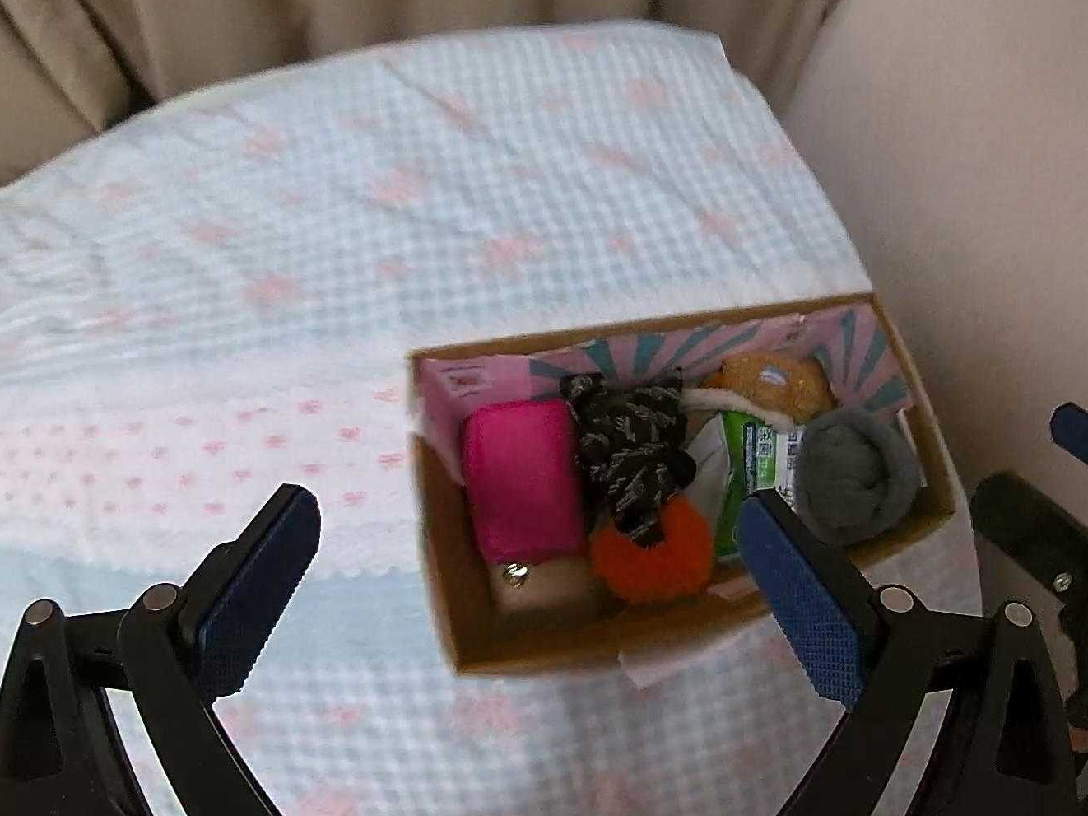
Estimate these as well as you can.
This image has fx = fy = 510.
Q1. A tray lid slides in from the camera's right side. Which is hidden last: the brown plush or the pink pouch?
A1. the pink pouch

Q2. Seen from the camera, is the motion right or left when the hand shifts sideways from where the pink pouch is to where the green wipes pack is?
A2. right

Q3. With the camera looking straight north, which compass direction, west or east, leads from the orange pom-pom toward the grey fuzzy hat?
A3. east

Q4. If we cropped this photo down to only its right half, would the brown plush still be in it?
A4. yes

